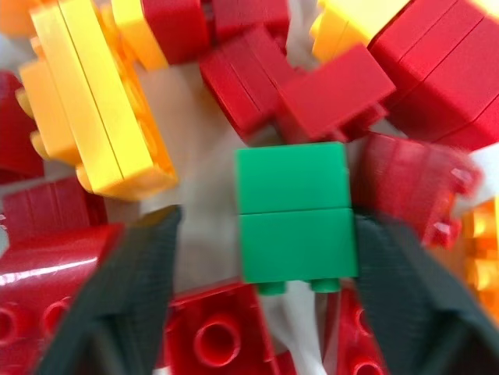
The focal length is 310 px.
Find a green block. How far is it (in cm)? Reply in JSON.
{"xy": [279, 179], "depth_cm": 8.8}
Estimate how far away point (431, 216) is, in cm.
8.3
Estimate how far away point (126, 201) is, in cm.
11.0
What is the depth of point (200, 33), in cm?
10.6
